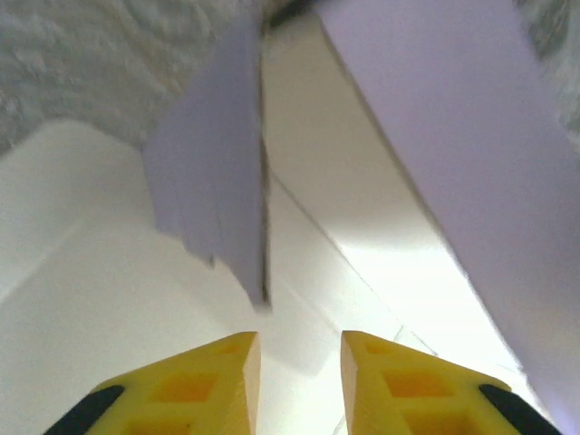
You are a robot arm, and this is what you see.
> Which of these two is further from the camera: the point at (85, 114), the point at (323, 329)?
The point at (323, 329), I'd say.
> What's the 3D distance the point at (542, 53) to the point at (73, 71)?
Close to 15.9 in.
> distance the point at (66, 241) and the point at (323, 329)
It's about 5.7 in.
> camera to the point at (66, 241) distance pls
5.8 in from the camera.
> Which is farther from the spot the photo was taken from, the point at (542, 53) or the point at (73, 71)?
It's the point at (542, 53).
> what is distance of the point at (79, 273) to the camera
It's about 5.9 in away.
